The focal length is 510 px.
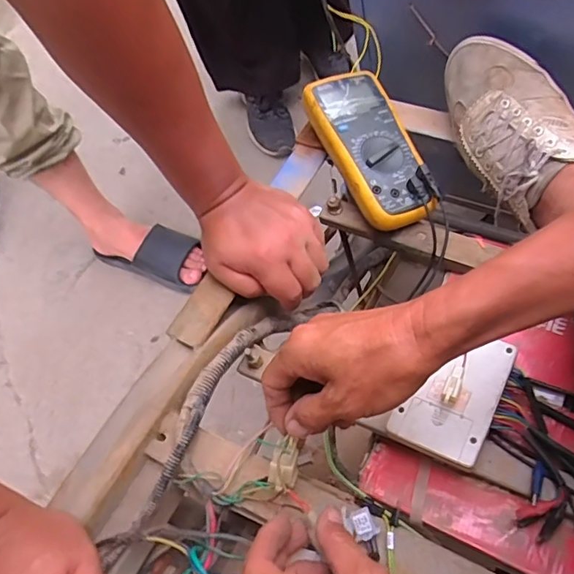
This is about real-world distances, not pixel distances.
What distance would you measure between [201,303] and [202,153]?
0.443ft

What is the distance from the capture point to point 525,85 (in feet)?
1.511

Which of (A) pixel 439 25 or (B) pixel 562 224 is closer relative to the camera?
(B) pixel 562 224

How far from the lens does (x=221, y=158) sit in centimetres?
48.4

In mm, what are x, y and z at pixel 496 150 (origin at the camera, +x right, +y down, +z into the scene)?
(203, -131, 464)

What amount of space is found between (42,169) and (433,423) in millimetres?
780

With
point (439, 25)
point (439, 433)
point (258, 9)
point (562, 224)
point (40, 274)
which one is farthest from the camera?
point (40, 274)

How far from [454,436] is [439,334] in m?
0.150

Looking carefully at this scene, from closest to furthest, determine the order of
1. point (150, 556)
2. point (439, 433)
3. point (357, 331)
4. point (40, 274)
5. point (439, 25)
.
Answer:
point (357, 331), point (439, 433), point (150, 556), point (439, 25), point (40, 274)

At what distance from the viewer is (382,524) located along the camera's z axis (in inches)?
14.50

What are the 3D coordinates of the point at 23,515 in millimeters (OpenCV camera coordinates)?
(-183, 165, 397)

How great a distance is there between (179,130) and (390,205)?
199 mm

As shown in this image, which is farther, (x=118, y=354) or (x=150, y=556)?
(x=118, y=354)

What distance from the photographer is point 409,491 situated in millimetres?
415

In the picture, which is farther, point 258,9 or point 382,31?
point 258,9

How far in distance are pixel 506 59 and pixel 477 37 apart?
0.118 feet

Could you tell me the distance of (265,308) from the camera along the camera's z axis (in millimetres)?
540

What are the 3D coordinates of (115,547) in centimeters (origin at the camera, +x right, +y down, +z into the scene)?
(-12.6, 20.2, 41.3)

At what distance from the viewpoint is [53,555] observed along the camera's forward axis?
0.373 meters

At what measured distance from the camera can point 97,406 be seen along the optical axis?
3.176 feet

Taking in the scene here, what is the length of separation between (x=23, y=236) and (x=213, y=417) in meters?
0.588

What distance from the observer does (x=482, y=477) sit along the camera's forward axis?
39.6 cm

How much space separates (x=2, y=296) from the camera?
1.135 metres
